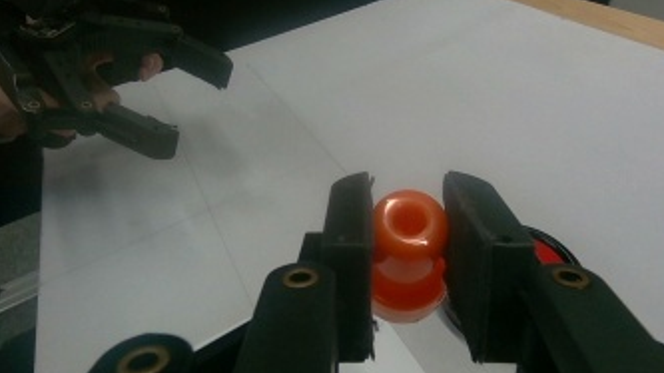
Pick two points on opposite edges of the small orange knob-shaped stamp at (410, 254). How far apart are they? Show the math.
Real size ≈ 3.0 cm
Edge pixels: (410, 190), (410, 320)
Size in the image = 320 - 190 = 130 px
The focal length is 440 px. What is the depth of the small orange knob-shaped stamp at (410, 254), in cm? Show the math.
Distance from the camera = focal length × real size / size in the image = 440 × 3.0 / 130 = 10.2 cm
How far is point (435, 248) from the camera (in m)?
0.095
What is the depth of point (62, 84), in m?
0.235
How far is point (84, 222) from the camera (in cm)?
29.8
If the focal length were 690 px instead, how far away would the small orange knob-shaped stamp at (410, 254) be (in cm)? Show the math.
Distance from the camera = focal length × real size / size in the image = 690 × 3.0 / 130 = 15.9 cm
